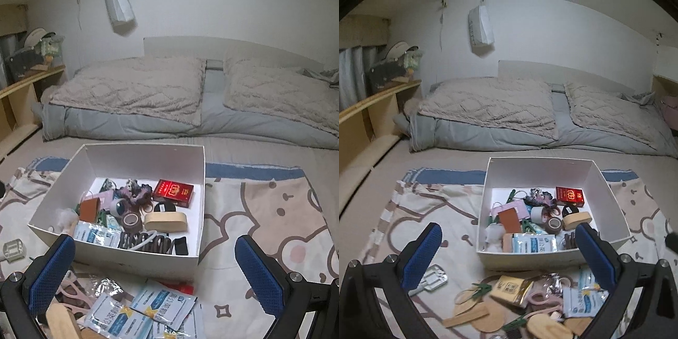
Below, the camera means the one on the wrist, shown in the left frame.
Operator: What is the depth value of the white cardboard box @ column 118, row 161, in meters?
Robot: About 0.478 m.
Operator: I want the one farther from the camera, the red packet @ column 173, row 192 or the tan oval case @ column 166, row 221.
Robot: The farther one is the red packet.
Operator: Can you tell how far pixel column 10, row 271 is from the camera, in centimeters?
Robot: The depth is 27.0 cm.
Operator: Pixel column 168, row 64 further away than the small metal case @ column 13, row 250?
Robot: yes
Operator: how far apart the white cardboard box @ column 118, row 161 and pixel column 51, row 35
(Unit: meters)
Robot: They're about 1.007 m apart.
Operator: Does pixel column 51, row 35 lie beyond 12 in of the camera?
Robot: yes
